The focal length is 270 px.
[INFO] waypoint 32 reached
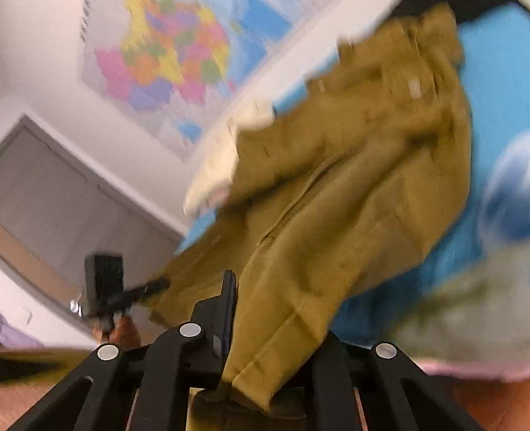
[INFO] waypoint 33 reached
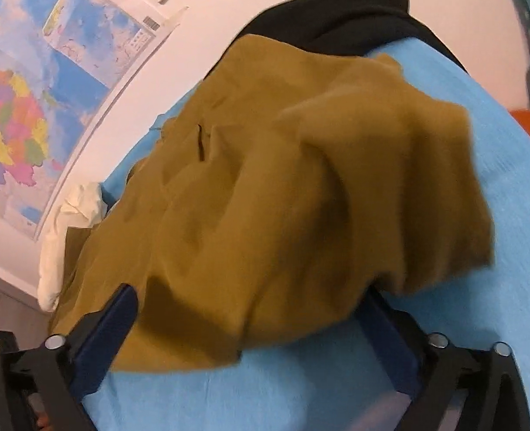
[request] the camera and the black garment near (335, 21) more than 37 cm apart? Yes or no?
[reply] no
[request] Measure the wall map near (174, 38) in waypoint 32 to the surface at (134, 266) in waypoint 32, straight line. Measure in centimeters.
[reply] 145.2 cm
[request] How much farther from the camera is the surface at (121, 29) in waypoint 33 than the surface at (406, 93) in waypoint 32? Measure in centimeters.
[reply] 7.6 cm
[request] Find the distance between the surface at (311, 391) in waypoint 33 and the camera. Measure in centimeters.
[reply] 10.6 cm
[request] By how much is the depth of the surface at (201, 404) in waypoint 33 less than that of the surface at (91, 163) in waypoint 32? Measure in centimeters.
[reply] 139.8 cm
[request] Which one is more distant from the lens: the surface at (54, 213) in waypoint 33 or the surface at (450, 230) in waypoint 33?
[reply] the surface at (54, 213) in waypoint 33
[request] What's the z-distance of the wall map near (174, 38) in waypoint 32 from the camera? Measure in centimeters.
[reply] 58.9 cm
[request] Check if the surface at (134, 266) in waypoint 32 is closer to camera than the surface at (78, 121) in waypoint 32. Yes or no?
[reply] no
